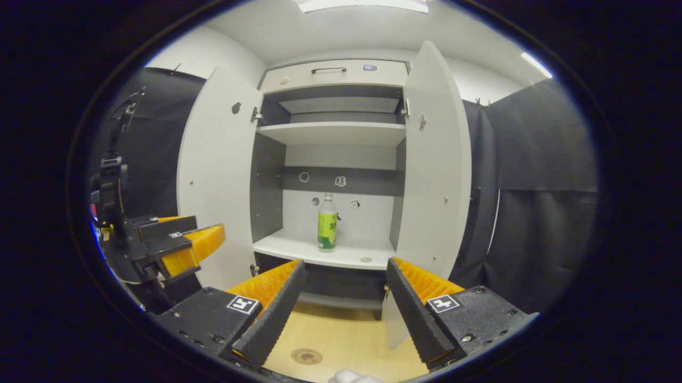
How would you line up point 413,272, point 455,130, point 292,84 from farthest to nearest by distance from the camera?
point 292,84
point 455,130
point 413,272

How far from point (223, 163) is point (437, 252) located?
0.496 m

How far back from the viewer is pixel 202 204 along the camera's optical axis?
11.24 inches

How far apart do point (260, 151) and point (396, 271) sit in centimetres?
55.8

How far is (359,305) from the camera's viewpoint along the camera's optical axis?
52.1cm

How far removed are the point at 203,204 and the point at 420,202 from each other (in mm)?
468

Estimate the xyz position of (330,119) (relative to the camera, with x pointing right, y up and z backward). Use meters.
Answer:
(-0.048, 0.378, -0.685)

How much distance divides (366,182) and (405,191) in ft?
0.861

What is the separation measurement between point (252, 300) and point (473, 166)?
3.886 ft

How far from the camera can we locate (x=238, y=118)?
0.363 m

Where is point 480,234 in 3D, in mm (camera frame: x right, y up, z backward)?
(911, -294, -812)

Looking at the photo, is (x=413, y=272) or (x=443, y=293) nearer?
(x=443, y=293)

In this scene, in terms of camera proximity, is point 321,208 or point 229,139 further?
point 321,208

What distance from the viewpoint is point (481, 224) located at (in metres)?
0.810

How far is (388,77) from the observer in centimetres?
37.7

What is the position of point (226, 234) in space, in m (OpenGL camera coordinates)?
(-0.306, -0.117, -0.366)

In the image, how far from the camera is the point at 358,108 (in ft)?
2.036

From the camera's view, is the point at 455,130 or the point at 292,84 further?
the point at 292,84

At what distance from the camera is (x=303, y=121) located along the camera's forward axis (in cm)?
70.2

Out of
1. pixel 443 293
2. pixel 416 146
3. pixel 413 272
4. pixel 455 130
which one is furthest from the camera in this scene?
pixel 416 146

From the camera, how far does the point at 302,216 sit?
73.1cm

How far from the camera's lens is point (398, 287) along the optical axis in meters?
0.105

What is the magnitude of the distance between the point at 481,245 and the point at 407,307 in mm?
1197
